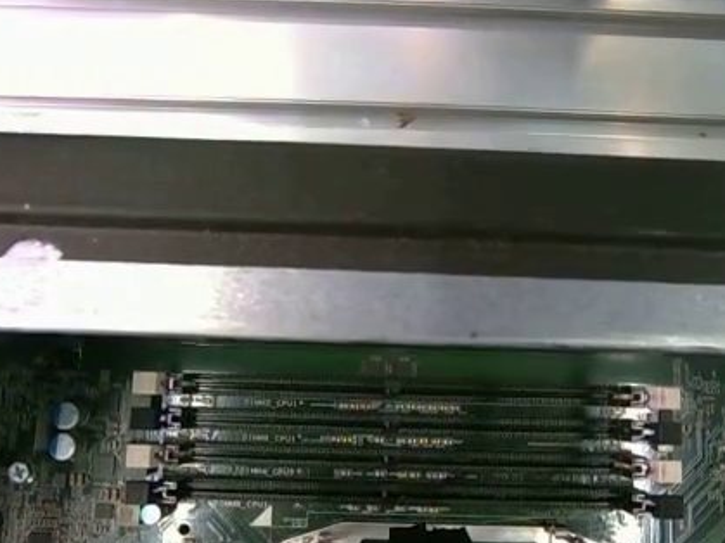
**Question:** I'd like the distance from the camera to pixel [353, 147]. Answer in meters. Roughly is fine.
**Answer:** 0.06 meters

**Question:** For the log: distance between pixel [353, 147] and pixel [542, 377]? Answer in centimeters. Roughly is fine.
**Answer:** 16 centimeters

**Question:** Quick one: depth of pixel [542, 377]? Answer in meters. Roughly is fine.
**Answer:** 0.21 meters

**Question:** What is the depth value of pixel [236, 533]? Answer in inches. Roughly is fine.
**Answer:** 8 inches

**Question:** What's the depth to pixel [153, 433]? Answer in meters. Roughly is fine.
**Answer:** 0.20 meters

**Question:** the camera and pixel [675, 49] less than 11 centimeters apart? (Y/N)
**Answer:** N

